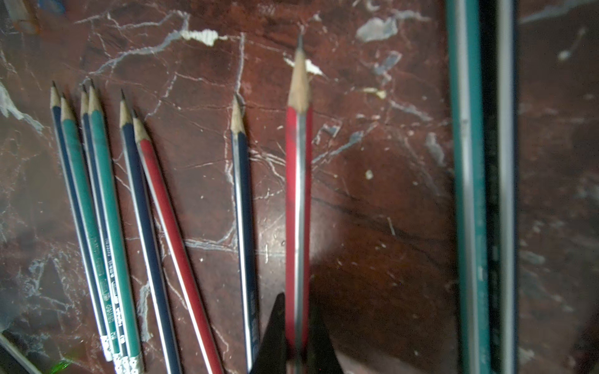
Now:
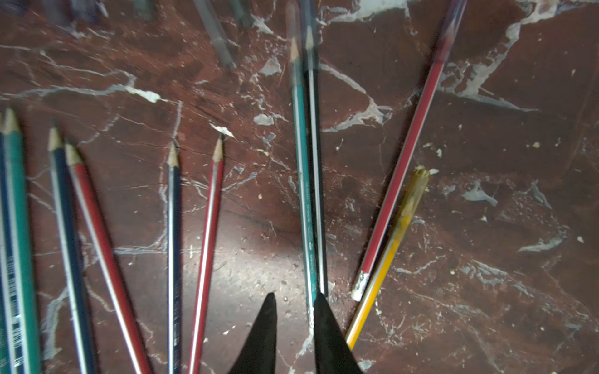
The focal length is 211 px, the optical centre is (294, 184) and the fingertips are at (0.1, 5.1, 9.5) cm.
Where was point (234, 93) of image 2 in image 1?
out of view
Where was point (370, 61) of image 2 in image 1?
out of view
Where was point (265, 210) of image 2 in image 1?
[379, 199]
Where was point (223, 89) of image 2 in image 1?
out of view
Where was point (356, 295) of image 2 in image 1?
out of view
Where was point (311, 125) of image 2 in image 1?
[497, 8]
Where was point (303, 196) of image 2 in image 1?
[468, 171]
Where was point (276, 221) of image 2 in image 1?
[399, 218]
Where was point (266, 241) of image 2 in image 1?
[380, 251]
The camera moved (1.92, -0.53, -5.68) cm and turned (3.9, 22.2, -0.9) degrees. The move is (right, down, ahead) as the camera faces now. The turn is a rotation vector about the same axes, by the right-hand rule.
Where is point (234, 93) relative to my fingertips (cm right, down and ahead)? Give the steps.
Match in image 1: out of view, so can't triangulate
Estimated depth ≈ 13.7 cm
Right of the camera ≈ -3.9 cm
Down from the camera ≈ -5.5 cm
Offset = (right, down, depth) - fingertips = (-3.9, -5.5, 13.7) - (0.1, 5.1, 9.5) = (-4.0, -10.6, 4.2) cm
Between the fingers? no
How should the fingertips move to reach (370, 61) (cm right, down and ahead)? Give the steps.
Match in image 1: out of view, so can't triangulate
Estimated depth ≈ 13.9 cm
Right of the camera ≈ 5.0 cm
Down from the camera ≈ -7.6 cm
Offset = (right, down, depth) - fingertips = (5.0, -7.6, 13.9) - (0.1, 5.1, 9.5) = (4.9, -12.7, 4.4) cm
Between the fingers? no
